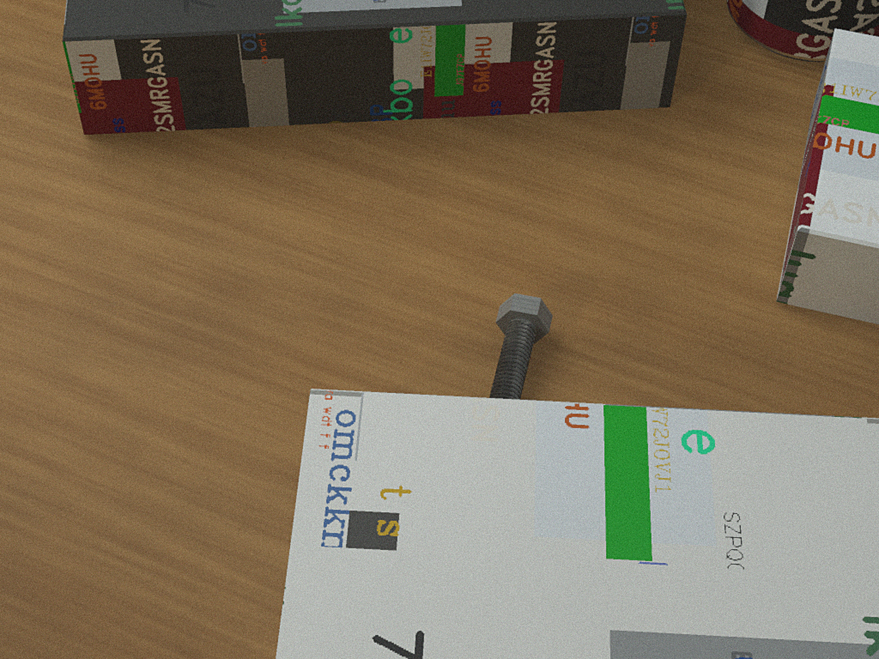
### Are the camera and the point at (63, 450) separated by more than 48 cm?
No

### Are the camera and the point at (395, 653) separated by more than 16 cm?
Yes

### Are the camera and the bolt at pixel (518, 341) separated by more than 70 cm?
No

### Are the camera and the point at (616, 69) separated by more than 21 cm?
Yes

